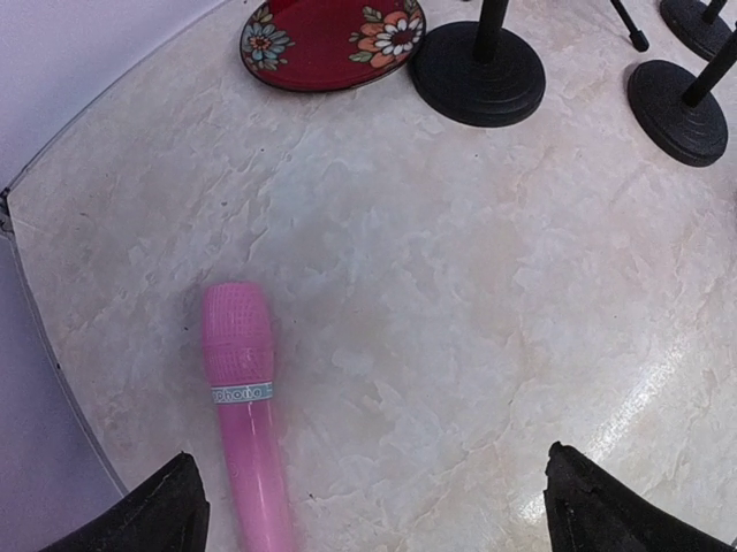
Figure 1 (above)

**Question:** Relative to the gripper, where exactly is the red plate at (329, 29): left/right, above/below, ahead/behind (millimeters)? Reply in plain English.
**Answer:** Estimate: 36 mm left, 146 mm up and 313 mm forward.

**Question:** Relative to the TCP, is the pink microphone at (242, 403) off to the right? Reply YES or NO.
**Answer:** NO

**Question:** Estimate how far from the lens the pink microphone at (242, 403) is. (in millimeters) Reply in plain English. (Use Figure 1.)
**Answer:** The depth is 218 mm.

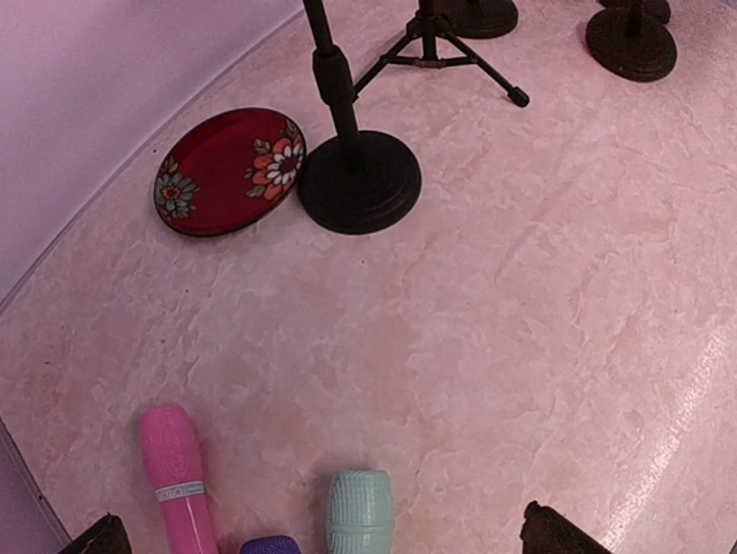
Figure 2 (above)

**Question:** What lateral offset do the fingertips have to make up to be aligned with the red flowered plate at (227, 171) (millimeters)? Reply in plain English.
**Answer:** Looks like 92 mm left.

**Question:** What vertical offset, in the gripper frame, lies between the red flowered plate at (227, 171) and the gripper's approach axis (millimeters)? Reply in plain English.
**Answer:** About 22 mm up.

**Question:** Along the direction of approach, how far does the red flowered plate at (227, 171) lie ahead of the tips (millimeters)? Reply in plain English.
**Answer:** 392 mm forward.

